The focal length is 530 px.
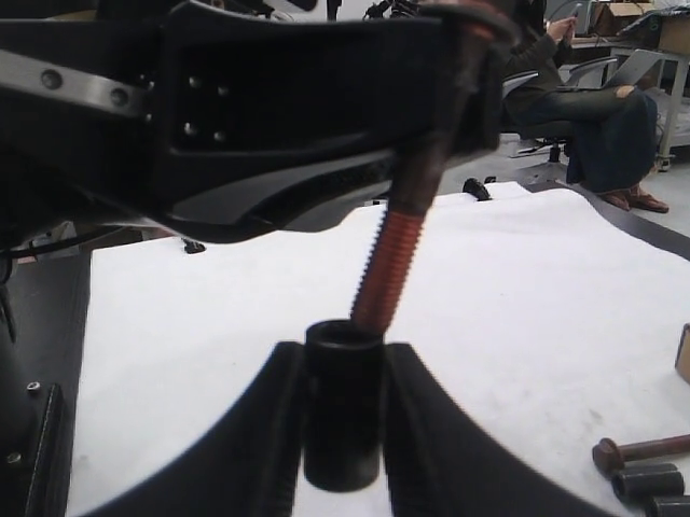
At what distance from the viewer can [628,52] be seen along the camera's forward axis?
9.764 feet

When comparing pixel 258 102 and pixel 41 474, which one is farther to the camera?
pixel 41 474

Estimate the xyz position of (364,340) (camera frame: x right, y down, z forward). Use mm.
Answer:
(3, 21, 107)

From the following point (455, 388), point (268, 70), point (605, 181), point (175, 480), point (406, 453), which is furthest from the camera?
point (605, 181)

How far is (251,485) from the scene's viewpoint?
65 millimetres

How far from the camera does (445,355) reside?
1.409 ft

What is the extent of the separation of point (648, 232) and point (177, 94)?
0.655 meters

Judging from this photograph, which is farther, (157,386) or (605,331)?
(605,331)

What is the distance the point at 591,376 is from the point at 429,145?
368 mm

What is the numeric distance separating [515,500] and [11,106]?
0.129 m

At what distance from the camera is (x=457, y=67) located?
98 millimetres

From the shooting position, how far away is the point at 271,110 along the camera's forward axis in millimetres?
121

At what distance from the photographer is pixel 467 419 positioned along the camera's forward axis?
8.6 centimetres

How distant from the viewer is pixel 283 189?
0.123m

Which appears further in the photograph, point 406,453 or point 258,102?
point 258,102

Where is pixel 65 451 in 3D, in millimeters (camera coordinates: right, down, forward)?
(-185, 142, 348)

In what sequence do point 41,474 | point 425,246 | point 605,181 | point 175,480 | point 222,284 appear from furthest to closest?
point 605,181, point 425,246, point 222,284, point 41,474, point 175,480

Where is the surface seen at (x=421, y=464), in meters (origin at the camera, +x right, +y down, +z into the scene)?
(0.010, 0.033, 0.075)

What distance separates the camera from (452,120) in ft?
0.326

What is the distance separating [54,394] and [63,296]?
182 millimetres

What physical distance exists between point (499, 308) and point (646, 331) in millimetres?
121

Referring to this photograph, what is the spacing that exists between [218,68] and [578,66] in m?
3.246

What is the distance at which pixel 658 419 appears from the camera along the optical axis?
0.359 meters
